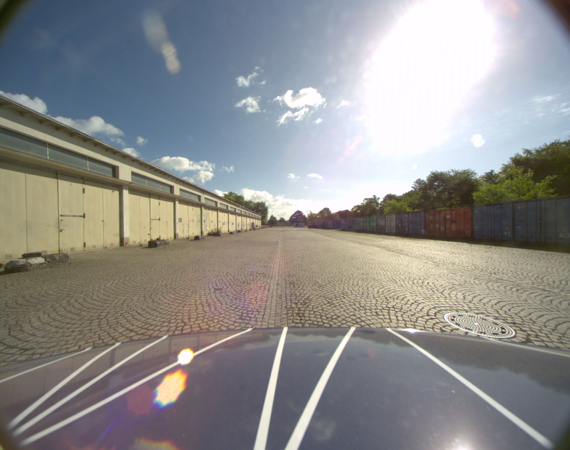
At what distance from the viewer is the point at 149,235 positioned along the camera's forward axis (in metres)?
14.7

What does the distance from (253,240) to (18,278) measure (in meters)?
14.8

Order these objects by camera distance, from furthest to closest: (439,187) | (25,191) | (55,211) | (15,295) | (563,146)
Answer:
(439,187)
(563,146)
(55,211)
(25,191)
(15,295)

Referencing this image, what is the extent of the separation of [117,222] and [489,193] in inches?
1160

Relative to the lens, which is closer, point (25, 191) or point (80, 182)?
point (25, 191)

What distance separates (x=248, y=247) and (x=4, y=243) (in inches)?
387

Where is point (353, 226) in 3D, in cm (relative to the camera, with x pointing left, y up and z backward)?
(-1327, 9, -3969)

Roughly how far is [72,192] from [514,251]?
21.6 meters

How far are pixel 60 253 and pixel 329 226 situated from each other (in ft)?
178

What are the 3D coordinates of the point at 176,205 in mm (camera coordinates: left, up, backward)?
(9912, 1947, -18120)

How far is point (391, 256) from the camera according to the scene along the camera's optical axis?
999cm

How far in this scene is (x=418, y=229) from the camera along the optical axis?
20.9 m

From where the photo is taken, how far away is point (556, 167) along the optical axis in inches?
1020

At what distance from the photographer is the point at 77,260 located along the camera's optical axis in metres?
8.58

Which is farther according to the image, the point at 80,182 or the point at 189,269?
the point at 80,182

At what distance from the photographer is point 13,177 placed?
7277 millimetres

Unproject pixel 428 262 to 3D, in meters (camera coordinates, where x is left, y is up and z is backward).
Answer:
(-5.88, -1.45, -8.27)

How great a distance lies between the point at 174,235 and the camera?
59.2 feet

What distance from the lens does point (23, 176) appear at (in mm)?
7583

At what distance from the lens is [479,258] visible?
8.69 metres

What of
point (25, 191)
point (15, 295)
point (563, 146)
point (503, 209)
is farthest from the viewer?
point (563, 146)

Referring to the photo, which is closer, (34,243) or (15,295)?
(15,295)

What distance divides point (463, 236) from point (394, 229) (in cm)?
1012
